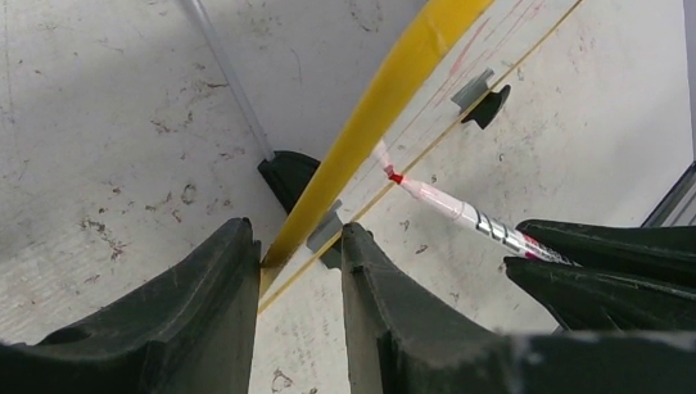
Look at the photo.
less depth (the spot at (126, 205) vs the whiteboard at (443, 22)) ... the whiteboard at (443, 22)
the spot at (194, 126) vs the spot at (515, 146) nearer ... the spot at (194, 126)
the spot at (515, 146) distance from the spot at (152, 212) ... 28.5 centimetres
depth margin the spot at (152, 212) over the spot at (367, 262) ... 11.9 centimetres
